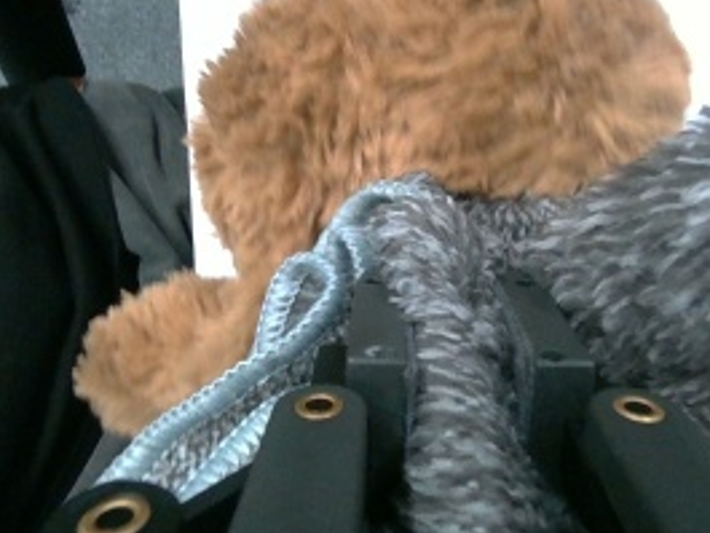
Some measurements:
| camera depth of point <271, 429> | 0.067 m |
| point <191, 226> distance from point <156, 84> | 0.893 m |
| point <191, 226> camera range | 0.352 m |
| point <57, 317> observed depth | 0.288 m |
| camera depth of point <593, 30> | 0.132 m |
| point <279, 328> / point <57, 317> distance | 0.211 m |
